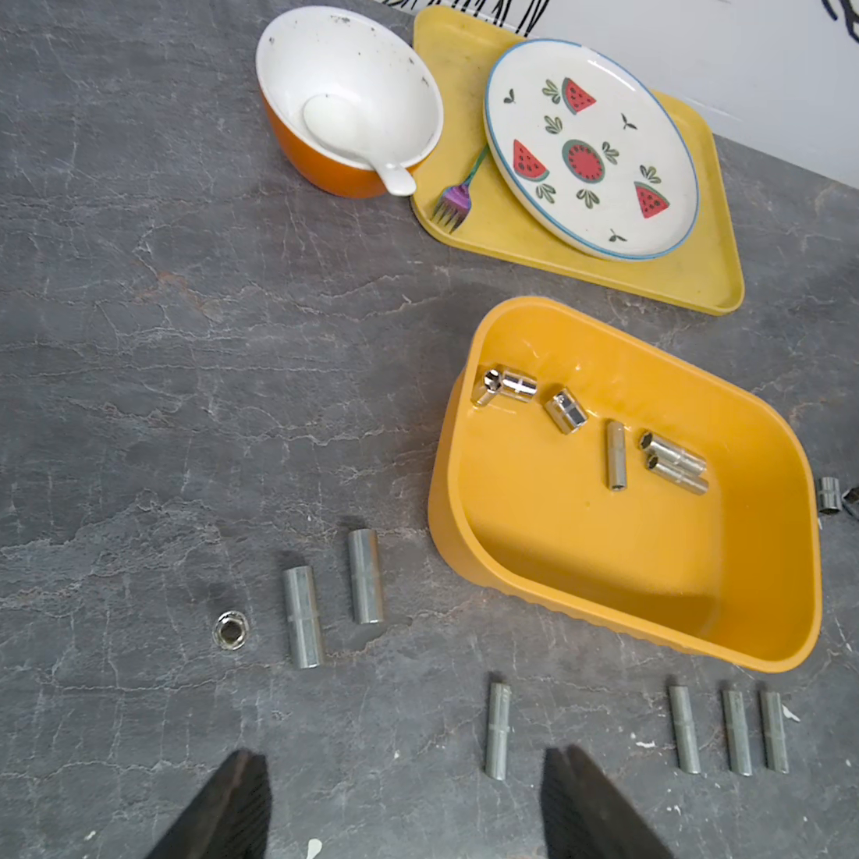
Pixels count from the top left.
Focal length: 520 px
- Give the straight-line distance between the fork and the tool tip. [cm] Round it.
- 37 cm.
